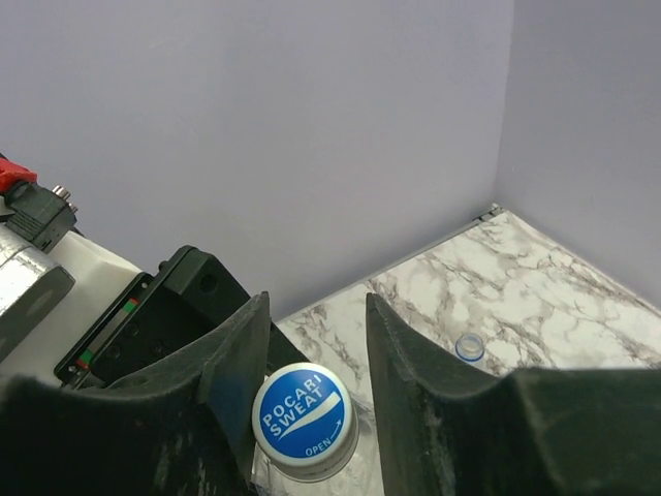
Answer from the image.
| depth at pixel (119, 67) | 460 millimeters. |
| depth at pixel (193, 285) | 158 millimeters. |
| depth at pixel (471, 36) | 656 millimeters. |
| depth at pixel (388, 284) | 811 millimeters. |
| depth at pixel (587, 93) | 622 millimeters. |
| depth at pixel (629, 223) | 655 millimeters. |
